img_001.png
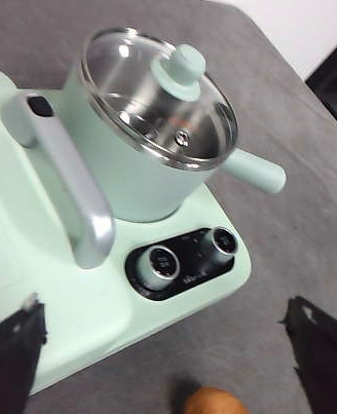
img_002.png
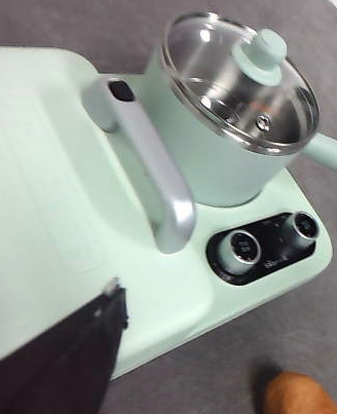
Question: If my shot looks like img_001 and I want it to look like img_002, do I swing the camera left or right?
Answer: left

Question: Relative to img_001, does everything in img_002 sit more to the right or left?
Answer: right

